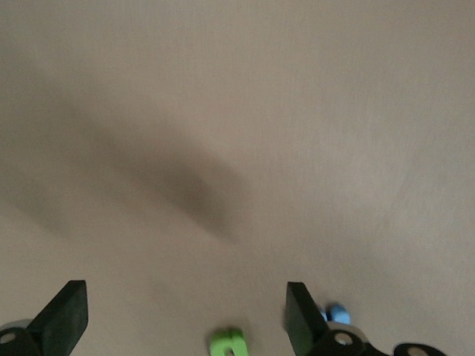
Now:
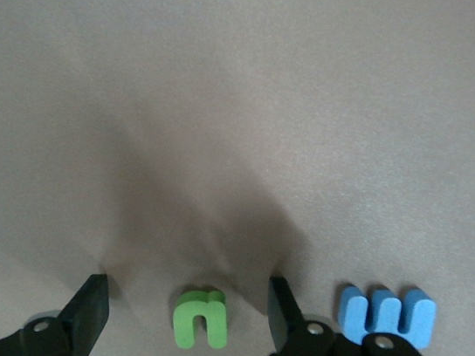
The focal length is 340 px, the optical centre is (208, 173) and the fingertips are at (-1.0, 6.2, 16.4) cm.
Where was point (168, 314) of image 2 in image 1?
[206, 350]
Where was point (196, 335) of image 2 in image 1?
out of view
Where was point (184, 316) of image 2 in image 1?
[217, 350]
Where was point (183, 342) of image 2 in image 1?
out of view
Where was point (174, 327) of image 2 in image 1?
out of view
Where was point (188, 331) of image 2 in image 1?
out of view
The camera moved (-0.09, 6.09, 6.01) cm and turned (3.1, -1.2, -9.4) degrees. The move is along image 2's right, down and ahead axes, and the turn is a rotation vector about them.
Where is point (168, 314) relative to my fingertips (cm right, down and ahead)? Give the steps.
Same point in image 1: (206, 350)
Lens distortion: small
Without the rotation = (206, 350) rotated by (-3.1, 1.2, 9.4) degrees = (182, 372)
Disparity in y = 372 - 314 = 58 px
Pixels from centre = 372 - 173 = 199 px
Depth = (focal length * move down - pixels from centre * move ahead) / disparity = (340 * 6.09 - 199 * 6.01) / 58 = (2070.6 - 1195.99) / 58 = 874.61 / 58 = 15.1 cm
Right of the camera = (x - centre x) * depth / focal length = (168 - 208) * 15.1 / 340 = -1.8 cm
Down from the camera = (y - centre y) * depth / focal length = (314 - 173) * 15.1 / 340 = 6.3 cm
Offset = (right, down, depth) - fingertips = (-1.8, 6.3, 15.1) - (-1.0, 6.2, 16.4) = (-0.8, 0.1, -1.3) cm
Between the fingers? yes
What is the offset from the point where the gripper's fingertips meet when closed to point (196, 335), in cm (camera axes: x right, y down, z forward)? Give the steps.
Same point in image 1: out of view, so can't triangulate
Estimated depth ≈ 15.3 cm
Right of the camera = (x - centre x) * depth / focal length = (196 - 208) * 15.3 / 340 = -0.5 cm
Down from the camera = (y - centre y) * depth / focal length = (335 - 173) * 15.3 / 340 = 7.3 cm
Offset = (right, down, depth) - fingertips = (-0.5, 7.3, 15.3) - (-1.0, 6.2, 16.4) = (0.5, 1.1, -1.1) cm
Between the fingers? maybe
